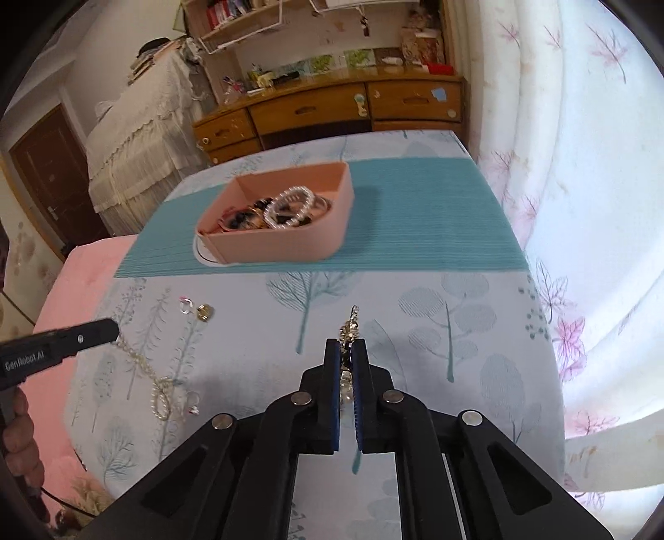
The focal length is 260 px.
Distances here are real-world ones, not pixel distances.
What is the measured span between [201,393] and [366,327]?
6.31 inches

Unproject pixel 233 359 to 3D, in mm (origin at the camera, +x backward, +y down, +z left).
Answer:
(-206, 65, 97)

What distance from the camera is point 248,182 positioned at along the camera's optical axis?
33.7cm

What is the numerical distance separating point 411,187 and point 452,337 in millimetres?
208

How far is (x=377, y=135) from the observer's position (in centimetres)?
42.9

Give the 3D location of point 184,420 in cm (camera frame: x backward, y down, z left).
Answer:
(-17.6, 12.2, 14.4)

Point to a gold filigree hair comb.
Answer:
[352, 324]

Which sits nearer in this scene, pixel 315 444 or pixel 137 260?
pixel 315 444

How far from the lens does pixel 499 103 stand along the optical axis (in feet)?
1.298

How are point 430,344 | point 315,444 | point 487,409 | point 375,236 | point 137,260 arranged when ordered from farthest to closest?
1. point 137,260
2. point 375,236
3. point 430,344
4. point 487,409
5. point 315,444

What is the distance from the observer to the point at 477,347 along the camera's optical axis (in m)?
0.172

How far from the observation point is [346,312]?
21.4 centimetres

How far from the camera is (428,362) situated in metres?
0.175

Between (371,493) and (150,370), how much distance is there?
25.3 centimetres

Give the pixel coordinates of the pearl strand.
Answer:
(159,398)

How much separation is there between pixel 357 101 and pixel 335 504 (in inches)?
40.51

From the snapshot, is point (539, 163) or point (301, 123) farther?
point (301, 123)

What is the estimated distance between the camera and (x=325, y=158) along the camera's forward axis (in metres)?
0.400

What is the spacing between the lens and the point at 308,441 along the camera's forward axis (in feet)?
0.211

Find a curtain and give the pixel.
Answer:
(581, 207)

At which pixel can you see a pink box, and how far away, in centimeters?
(282, 247), 24.9 centimeters

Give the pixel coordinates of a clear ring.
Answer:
(185,305)
